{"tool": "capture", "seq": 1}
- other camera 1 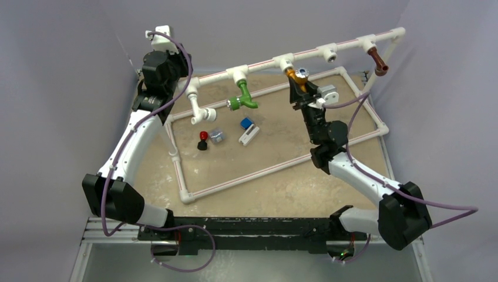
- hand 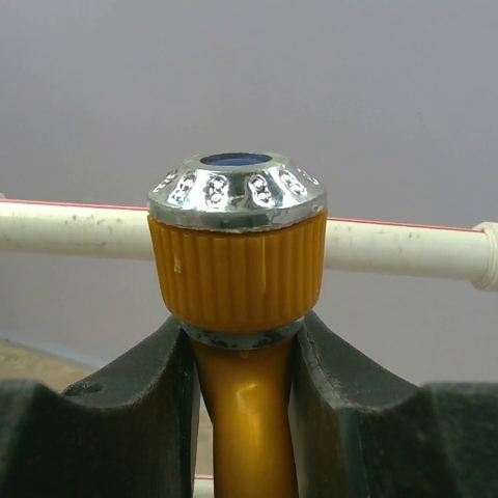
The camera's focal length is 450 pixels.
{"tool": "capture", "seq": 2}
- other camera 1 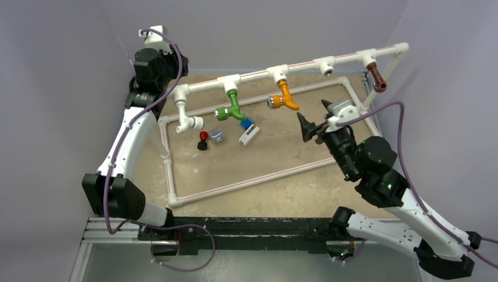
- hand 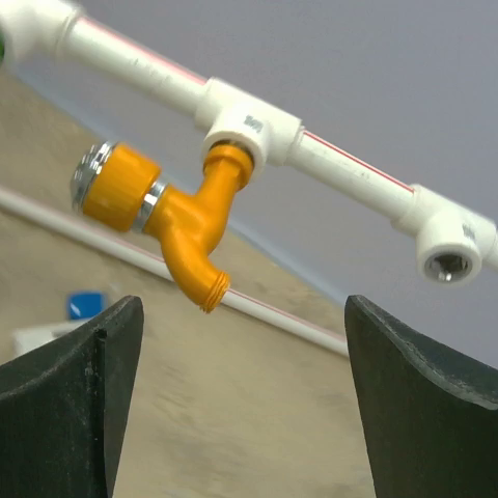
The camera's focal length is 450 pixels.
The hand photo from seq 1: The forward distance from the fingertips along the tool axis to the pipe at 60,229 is 2.1 inches.
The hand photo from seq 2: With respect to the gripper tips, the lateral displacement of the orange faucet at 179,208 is 1.2 inches to the left.
